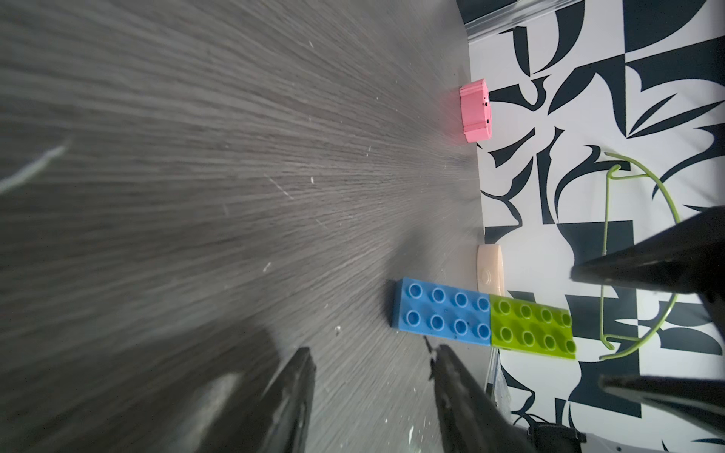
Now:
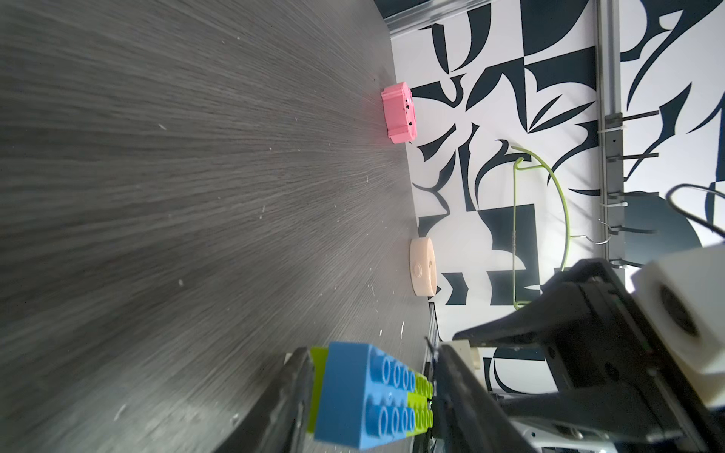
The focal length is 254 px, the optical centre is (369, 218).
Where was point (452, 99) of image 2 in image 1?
[532, 102]
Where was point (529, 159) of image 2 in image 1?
[628, 167]
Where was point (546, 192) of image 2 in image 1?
[651, 207]
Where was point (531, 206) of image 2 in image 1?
[629, 223]
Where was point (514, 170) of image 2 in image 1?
[607, 180]
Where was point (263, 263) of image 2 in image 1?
[363, 199]
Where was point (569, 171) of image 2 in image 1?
[684, 184]
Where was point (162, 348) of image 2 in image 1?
[292, 232]
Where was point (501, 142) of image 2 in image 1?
[591, 148]
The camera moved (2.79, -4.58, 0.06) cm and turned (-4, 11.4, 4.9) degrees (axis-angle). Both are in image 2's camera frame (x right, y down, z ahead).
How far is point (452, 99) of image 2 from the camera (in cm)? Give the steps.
Same point in image 1: (532, 102)
Lens distortion: small, but non-square pixels can throw off triangulation
Estimated depth: about 65.3 cm
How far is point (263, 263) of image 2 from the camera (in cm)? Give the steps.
Same point in image 1: (363, 199)
Lens distortion: small
Corrected for the turn = (363, 199) rotated by (4, -11.4, -4.9) degrees = (309, 183)
Shift in y = 183 - 263 = -80 px
Pixels from centre = 183 - 218 = -35 px
Depth = (focal length * move down - pixels from centre * move ahead) / shift = (254 * (-4.58) - (-35) * 0.06) / (-80) = (-1163.32 - (-2.1)) / (-80) = -1161.22 / (-80) = 14.5 cm
